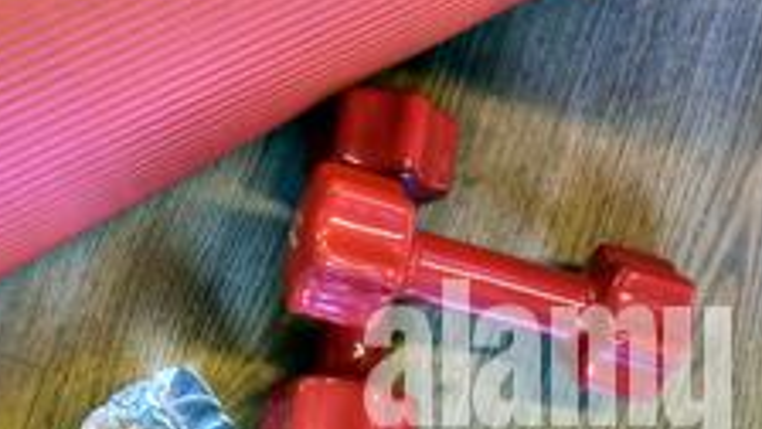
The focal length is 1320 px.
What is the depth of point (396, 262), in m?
0.629
